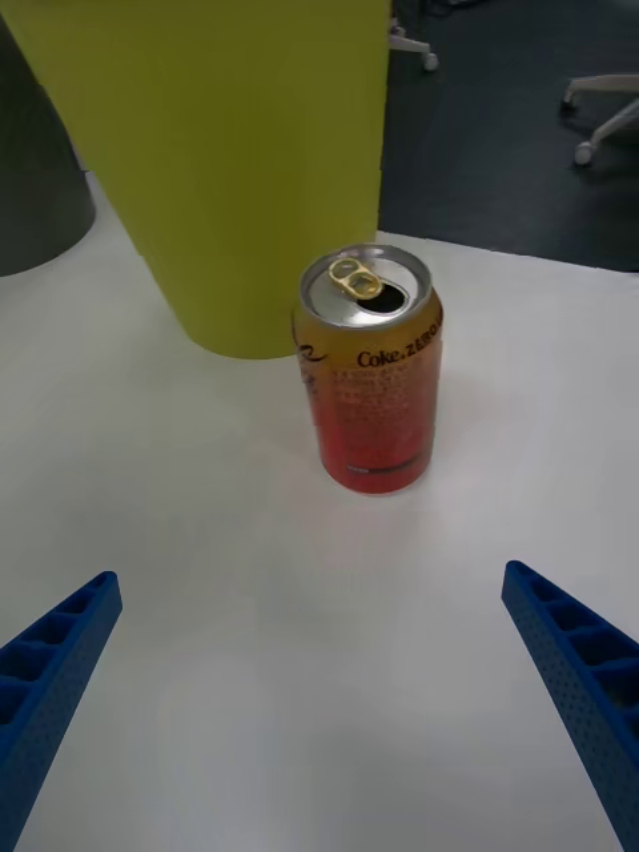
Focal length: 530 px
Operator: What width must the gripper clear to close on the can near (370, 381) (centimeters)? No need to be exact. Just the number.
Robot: 6
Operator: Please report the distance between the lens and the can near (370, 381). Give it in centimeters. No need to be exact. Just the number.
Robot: 21
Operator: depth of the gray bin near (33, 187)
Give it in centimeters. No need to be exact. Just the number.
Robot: 46
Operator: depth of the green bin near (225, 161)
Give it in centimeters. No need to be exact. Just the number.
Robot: 25
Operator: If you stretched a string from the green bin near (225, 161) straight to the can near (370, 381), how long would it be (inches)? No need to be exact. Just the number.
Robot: 5
